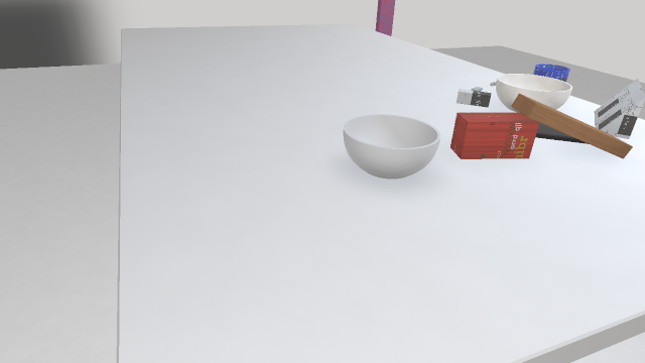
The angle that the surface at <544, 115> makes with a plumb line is 0°.
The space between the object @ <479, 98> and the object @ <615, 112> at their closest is 7.1in.
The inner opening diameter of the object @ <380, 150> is 4.6in.
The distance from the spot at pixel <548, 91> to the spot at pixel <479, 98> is 5.8in.
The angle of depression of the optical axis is 28°.
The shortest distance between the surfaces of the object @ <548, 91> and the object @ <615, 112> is 2.4in.
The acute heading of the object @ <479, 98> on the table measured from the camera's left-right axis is 22°.
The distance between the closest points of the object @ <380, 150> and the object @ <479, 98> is 11.5in.
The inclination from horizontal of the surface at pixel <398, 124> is 84°.
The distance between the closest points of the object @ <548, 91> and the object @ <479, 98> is 0.4in.
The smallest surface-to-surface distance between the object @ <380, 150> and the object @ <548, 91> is 11.5in.
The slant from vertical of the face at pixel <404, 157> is 6°.
